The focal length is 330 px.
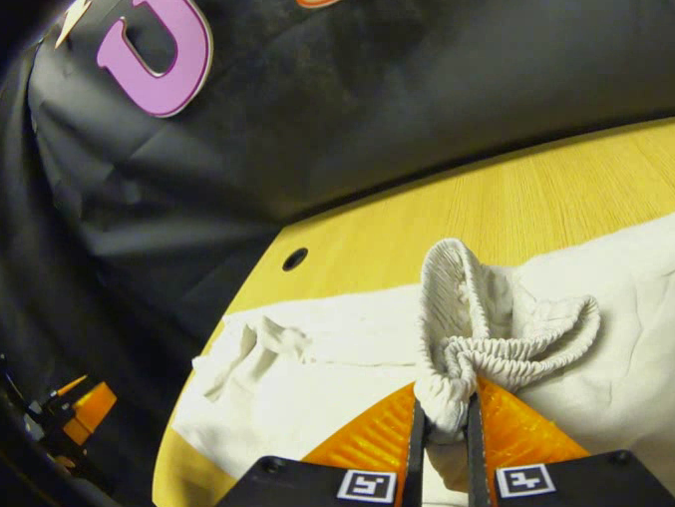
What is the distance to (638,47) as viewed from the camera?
0.17 meters

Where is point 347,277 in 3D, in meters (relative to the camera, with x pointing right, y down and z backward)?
(0.012, 0.036, -0.413)

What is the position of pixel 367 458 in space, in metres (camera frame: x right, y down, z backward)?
(0.003, 0.070, -0.079)

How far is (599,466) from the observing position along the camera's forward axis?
42mm

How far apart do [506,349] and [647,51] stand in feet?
1.47

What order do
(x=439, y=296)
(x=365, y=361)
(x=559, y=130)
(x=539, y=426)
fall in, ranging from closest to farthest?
(x=539, y=426) < (x=439, y=296) < (x=365, y=361) < (x=559, y=130)

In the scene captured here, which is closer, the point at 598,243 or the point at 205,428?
the point at 598,243

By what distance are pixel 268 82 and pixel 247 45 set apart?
0.08 m

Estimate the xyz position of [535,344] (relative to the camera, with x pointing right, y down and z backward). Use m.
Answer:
(0.094, 0.053, -0.129)

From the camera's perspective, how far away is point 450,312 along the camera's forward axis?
16.3 cm

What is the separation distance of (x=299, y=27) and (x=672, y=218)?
1.537 feet

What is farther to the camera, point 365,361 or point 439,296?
point 365,361

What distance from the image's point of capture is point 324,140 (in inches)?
17.84

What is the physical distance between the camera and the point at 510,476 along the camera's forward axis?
0.05 m

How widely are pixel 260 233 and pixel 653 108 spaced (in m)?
0.70

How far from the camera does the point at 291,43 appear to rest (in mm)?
340

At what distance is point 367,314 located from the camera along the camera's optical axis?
314 millimetres

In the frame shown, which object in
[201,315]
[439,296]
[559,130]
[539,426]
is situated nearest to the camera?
[539,426]

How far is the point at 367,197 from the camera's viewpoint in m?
0.56

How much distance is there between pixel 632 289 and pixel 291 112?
1.526ft

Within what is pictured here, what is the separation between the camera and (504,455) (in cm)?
6.7

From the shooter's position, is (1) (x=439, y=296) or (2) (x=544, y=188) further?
(2) (x=544, y=188)

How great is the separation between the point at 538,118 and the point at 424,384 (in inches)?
15.87
